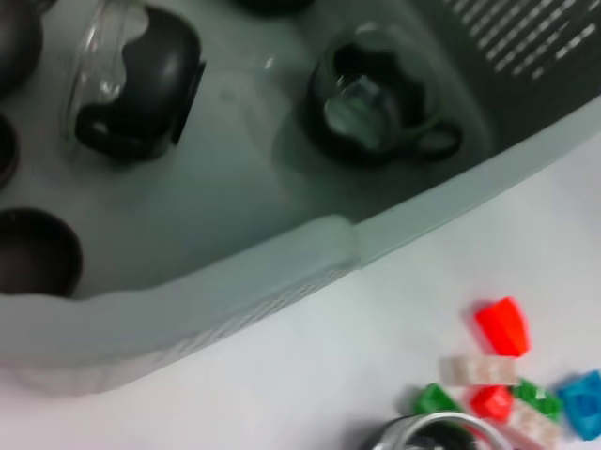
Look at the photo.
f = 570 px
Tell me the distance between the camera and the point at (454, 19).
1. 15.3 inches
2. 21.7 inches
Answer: 1
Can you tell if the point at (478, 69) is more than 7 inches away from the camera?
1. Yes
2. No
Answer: 1
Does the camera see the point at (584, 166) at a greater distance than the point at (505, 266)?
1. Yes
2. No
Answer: 1
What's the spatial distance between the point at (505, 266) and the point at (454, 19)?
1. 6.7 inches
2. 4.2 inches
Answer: 1
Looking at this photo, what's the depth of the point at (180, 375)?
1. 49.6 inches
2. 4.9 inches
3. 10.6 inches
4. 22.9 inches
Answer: 3
